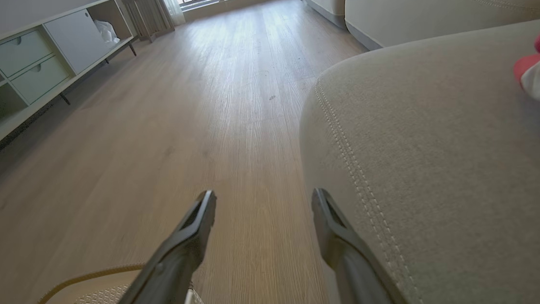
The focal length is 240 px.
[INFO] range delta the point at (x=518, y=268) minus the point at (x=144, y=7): -2306 mm
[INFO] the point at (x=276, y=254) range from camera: 518 mm
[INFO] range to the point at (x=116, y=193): 775 mm
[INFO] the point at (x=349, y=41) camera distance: 1334 mm
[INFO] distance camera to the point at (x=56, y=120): 1399 mm
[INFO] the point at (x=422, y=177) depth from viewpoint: 177 mm
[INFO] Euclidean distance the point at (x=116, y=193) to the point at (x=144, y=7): 2459 mm
